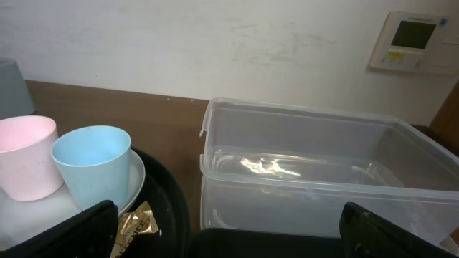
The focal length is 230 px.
range to the pink cup at (31,178) from gripper tips: 271 mm
side offset from the gripper to the round black serving tray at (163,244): 72 mm to the left
the blue cup at (91,150) ahead of fingertips along the gripper's axis: 175 mm
the round black serving tray along-axis offset from the fingertips: 107 mm
